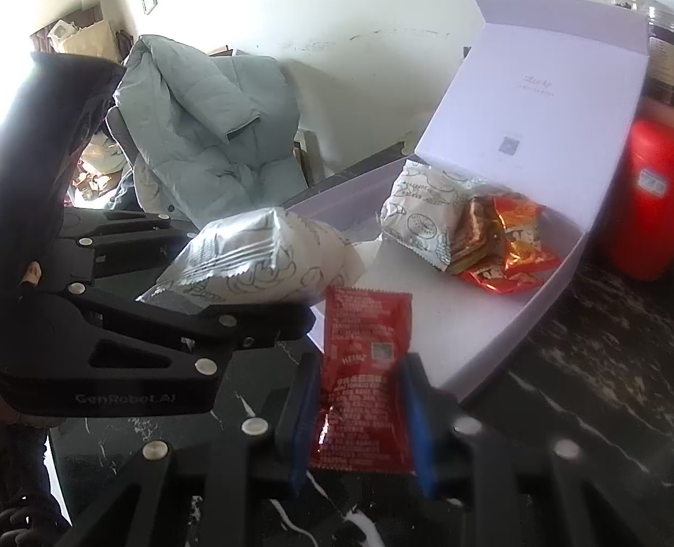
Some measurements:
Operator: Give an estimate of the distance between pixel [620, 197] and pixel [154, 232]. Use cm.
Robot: 37.5
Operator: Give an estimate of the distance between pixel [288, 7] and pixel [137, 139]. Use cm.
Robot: 51.7
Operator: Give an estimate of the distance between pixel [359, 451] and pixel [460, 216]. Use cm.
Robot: 23.0
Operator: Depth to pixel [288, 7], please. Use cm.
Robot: 68.4
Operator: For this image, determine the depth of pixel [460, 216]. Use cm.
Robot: 28.0
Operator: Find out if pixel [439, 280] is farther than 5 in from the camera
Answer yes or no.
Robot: Yes.
